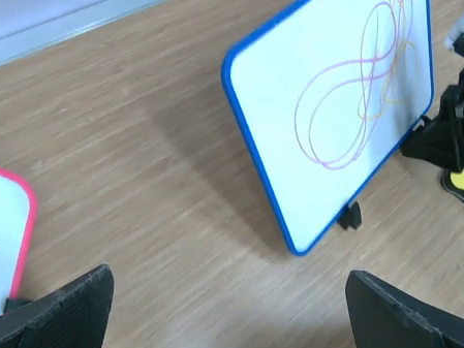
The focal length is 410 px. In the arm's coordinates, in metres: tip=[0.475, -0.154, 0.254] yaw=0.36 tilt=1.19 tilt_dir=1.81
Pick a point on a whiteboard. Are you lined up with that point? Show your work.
Whiteboard: at (329, 84)
Going straight down, the gripper lands at: (159, 319)
Error right in the picture ≈ 0.123 m
Error up in the picture ≈ 0.196 m
Picture right, in the arm's axes = (cos(yaw), sin(yaw)) = (cos(0.36), sin(0.36)) = (0.936, 0.352)
Picture up, in the arm's axes = (-sin(yaw), cos(yaw)) = (-0.352, 0.936)
Move = error right × picture right + error up × picture up = 0.123 × (0.936, 0.352) + 0.196 × (-0.352, 0.936) = (0.046, 0.227) m
New position = tip + move = (0.475, -0.154) + (0.046, 0.227) = (0.521, 0.073) m
Length of the move = √(0.046² + 0.227²) = 0.232 m
Lined up (within 0.02 m)? 0.232 ≥ 0.02, so no
